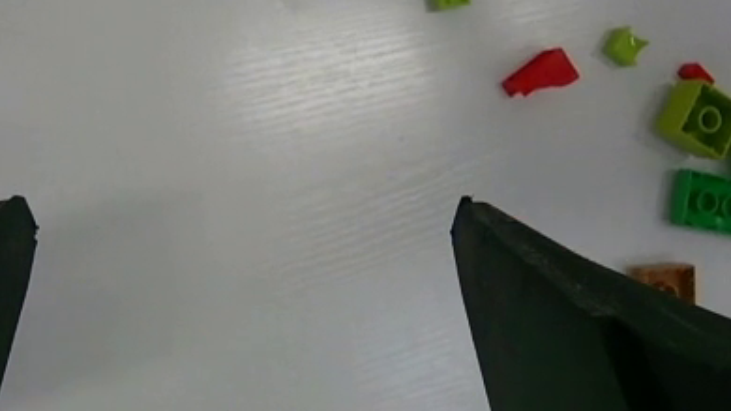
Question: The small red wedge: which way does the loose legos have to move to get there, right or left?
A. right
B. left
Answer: B

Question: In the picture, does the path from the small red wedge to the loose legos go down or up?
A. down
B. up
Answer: A

